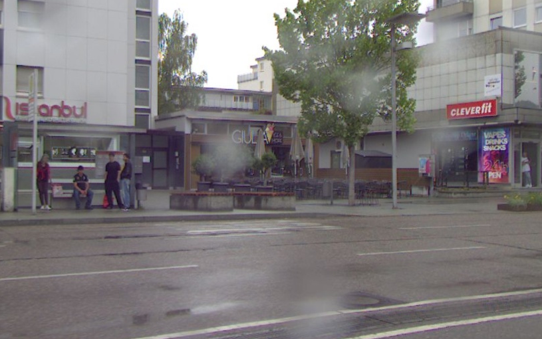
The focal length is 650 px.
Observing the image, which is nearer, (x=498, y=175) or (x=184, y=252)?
(x=184, y=252)

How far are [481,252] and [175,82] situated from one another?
6743 cm

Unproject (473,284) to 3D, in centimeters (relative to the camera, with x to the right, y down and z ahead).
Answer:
(231, 128, 790)

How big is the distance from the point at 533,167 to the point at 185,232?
2784 centimetres

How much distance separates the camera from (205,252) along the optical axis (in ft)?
32.8

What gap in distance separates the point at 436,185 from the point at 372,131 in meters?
11.8

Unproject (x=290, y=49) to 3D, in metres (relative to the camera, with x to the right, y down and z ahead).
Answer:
(0.63, -4.07, 23.23)

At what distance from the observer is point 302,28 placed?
75.7 ft

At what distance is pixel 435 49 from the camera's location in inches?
1467

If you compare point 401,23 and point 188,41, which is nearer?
point 401,23

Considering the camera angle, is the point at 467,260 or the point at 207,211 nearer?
the point at 467,260

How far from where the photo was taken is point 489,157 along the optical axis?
35.5 meters

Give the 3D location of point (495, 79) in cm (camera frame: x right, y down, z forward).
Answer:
(1114, -436, 3410)

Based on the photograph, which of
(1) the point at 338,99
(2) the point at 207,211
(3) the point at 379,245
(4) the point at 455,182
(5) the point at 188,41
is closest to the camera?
(3) the point at 379,245

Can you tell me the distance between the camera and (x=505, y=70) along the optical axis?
34.3 metres

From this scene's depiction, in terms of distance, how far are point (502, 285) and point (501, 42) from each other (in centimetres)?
2862

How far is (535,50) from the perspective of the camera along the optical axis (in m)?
35.7

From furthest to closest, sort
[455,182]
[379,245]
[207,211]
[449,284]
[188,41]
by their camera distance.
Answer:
[188,41], [455,182], [207,211], [379,245], [449,284]

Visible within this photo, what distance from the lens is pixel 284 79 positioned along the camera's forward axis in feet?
78.8

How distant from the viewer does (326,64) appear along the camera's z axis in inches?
960

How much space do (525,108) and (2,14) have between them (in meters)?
25.1

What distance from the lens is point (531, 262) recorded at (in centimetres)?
994

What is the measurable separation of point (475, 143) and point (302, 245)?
2727 cm
